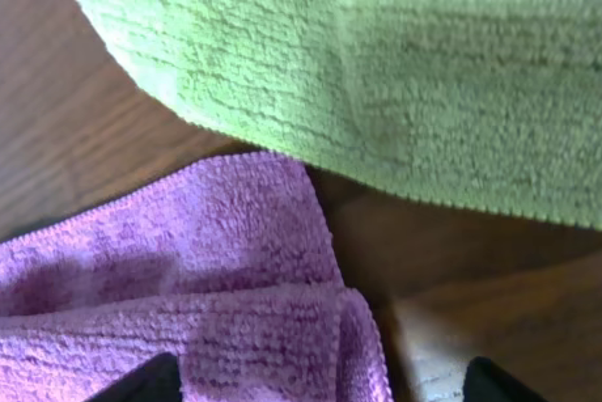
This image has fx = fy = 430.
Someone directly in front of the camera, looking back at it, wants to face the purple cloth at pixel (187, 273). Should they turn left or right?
right
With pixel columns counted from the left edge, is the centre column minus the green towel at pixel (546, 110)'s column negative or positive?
negative
